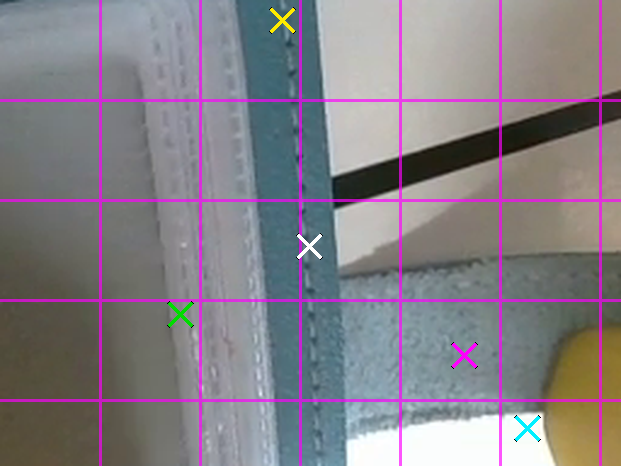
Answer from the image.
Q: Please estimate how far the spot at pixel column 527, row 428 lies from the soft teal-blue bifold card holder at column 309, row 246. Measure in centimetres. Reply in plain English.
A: The spot at pixel column 527, row 428 and the soft teal-blue bifold card holder at column 309, row 246 sit about 5.4 cm from each other.
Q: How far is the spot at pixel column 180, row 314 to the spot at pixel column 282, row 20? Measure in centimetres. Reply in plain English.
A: The distance from the spot at pixel column 180, row 314 to the spot at pixel column 282, row 20 is 3.2 cm.
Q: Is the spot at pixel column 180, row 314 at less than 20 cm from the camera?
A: Yep
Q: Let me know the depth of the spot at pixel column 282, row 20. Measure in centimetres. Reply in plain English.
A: The spot at pixel column 282, row 20 is at a depth of 10.0 cm.
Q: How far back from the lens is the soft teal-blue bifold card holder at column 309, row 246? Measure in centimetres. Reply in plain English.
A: The image puts the soft teal-blue bifold card holder at column 309, row 246 at a depth of 10.7 cm.
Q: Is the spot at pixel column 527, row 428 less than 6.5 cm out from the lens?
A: Nope
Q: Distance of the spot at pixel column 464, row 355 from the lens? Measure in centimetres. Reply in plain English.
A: The distance from the camera to the spot at pixel column 464, row 355 is 12.7 cm.
